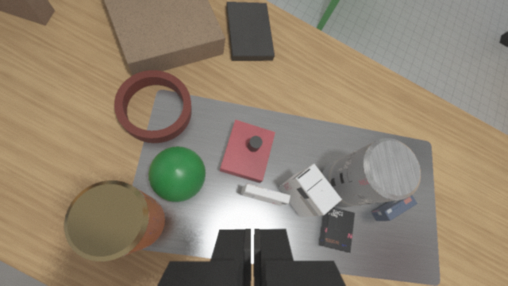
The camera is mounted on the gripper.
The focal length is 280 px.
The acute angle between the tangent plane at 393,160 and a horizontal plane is 0 deg.
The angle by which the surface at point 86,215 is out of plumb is 90 deg.
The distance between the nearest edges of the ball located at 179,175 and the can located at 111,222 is 6 millimeters.
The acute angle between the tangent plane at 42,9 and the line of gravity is 0 deg.
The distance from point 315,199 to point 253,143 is 103 millimeters.
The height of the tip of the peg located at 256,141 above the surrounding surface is 21 millimeters.
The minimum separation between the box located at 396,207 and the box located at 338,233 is 34 millimeters.
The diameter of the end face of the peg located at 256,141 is 17 millimeters.
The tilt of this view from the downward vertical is 19 deg.
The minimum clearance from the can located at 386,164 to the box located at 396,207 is 25 millimeters.
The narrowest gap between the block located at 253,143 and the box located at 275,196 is 12 millimeters.
